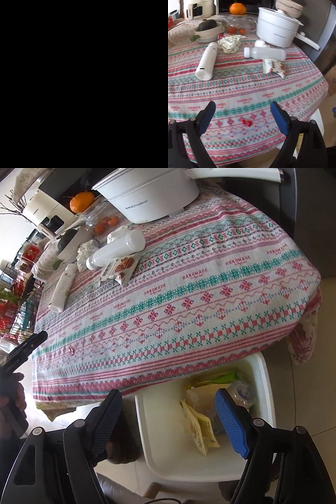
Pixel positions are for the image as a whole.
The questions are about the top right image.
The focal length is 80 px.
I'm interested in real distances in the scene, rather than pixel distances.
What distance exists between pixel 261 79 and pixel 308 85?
21.5 centimetres

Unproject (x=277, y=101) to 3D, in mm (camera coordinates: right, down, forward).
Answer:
(76, 51, 223)

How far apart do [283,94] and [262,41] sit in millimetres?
223

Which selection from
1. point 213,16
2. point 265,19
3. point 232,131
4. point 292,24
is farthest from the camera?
point 213,16

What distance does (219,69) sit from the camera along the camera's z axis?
0.243m

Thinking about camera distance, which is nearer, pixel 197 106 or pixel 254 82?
pixel 197 106

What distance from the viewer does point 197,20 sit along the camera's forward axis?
0.284 m

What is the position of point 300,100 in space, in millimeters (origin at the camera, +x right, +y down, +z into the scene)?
(172, 57, 237)

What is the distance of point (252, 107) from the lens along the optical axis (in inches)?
7.92

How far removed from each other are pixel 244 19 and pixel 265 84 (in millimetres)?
342

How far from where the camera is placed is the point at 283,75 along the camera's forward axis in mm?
261

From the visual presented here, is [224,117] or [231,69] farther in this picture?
[231,69]

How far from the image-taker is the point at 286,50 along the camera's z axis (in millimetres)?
373

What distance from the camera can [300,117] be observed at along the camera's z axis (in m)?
0.205

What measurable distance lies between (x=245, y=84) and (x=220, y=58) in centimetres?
14.2

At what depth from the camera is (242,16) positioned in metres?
0.288

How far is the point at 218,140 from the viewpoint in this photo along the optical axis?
13.8 centimetres
